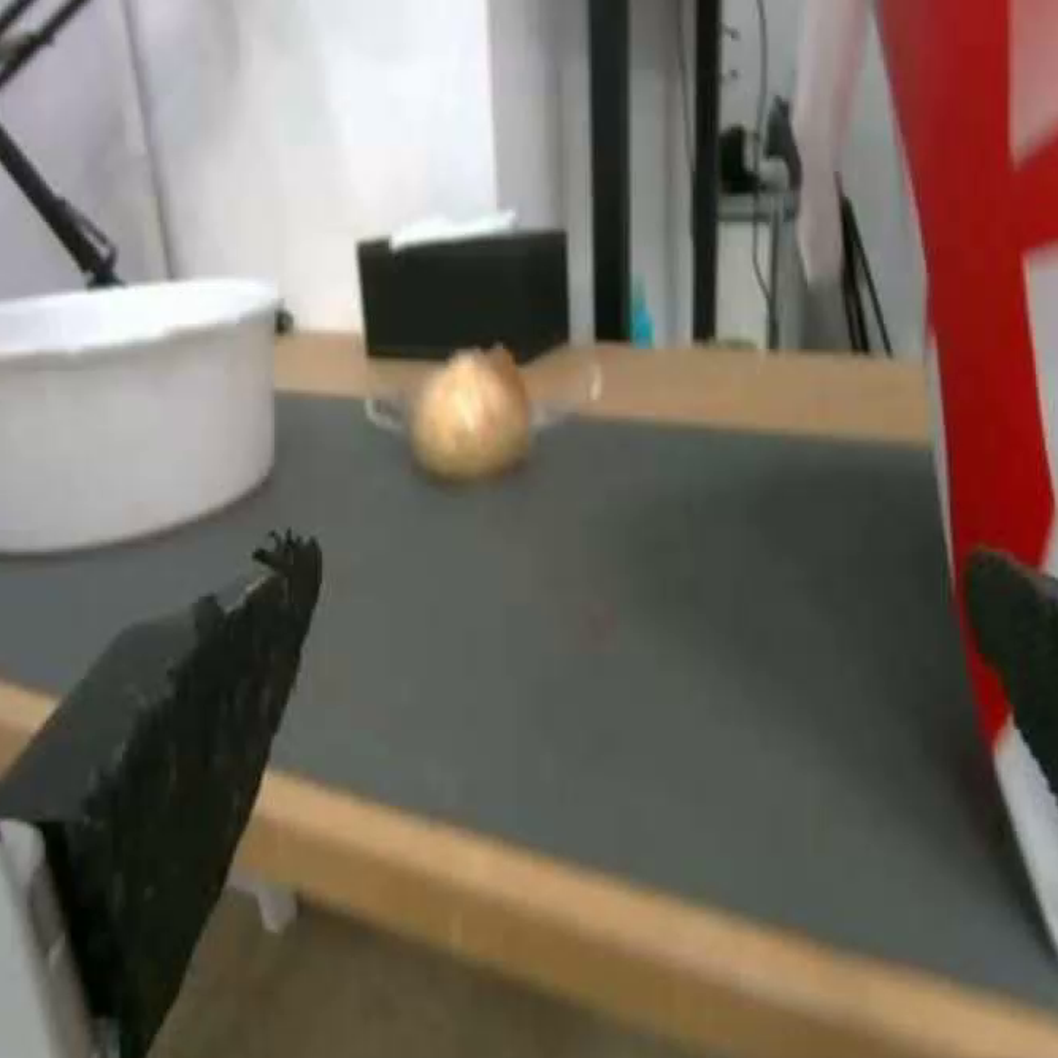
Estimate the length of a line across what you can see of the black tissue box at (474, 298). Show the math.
Actual span ≈ 22.8 cm
Opposite edges: (363, 304), (567, 294)
Span in pixels = √((567 − 363)² + (304 − 294)²) = 204 px
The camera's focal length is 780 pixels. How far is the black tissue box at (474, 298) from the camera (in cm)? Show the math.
Depth = focal length × actual span / span in pixels = 780 × 22.8 / 204 = 87.2 cm
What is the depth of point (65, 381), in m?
0.412
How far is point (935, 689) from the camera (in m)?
0.318
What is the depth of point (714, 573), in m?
0.410
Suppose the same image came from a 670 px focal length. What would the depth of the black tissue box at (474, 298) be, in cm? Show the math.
Depth = focal length × actual span / span in pixels = 670 × 22.8 / 204 = 74.9 cm
